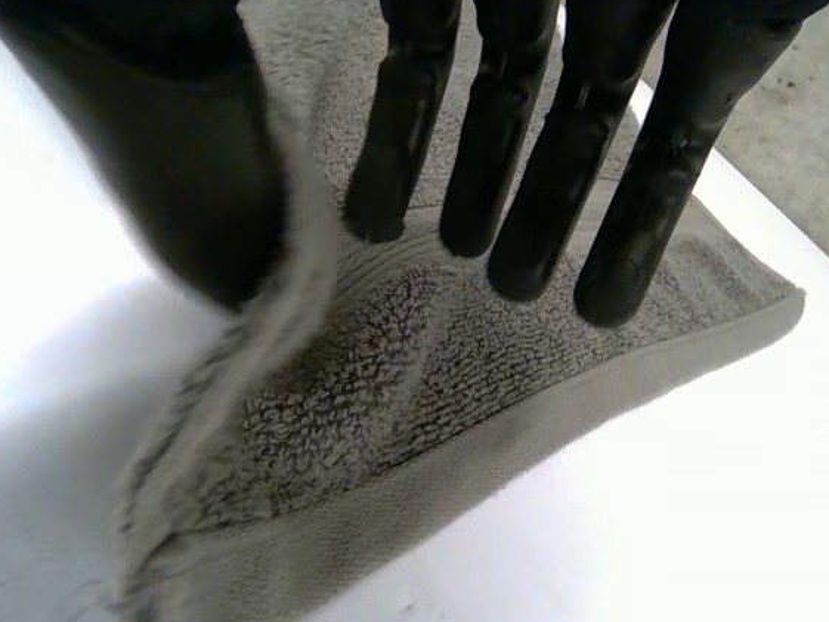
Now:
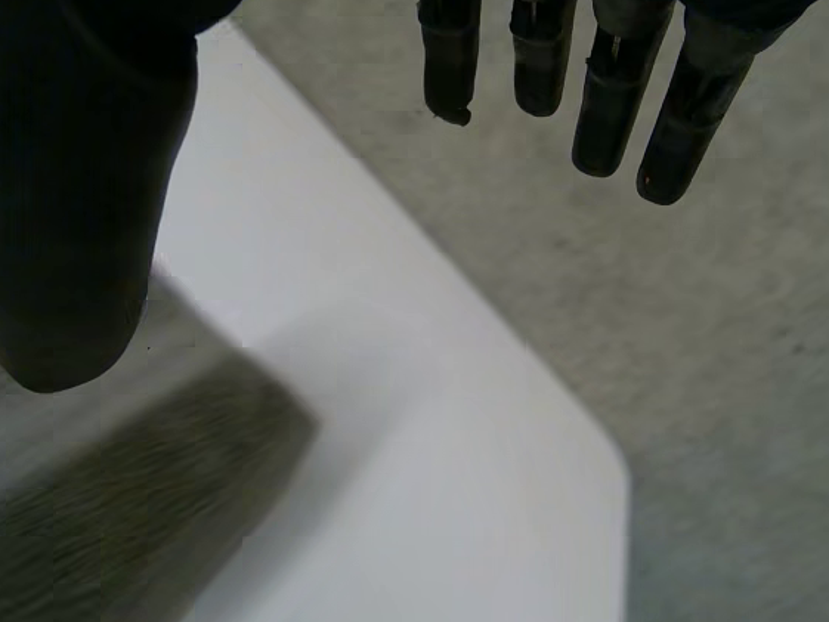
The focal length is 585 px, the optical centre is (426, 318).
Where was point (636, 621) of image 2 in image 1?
out of view
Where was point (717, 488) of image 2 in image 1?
out of view
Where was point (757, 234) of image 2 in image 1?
out of view
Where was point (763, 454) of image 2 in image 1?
out of view
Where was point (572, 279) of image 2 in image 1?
out of view
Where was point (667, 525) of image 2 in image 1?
out of view
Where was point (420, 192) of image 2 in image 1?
[792, 176]
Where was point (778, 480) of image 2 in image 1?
out of view
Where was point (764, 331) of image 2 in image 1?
out of view
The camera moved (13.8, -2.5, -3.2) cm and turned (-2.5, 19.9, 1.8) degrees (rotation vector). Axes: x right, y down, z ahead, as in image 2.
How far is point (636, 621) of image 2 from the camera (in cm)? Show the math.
In image 1: out of view, so can't triangulate
Depth by eye ≈ 73.8 cm
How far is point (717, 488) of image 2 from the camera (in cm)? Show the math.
In image 1: out of view, so can't triangulate
Depth by eye ≈ 63.7 cm
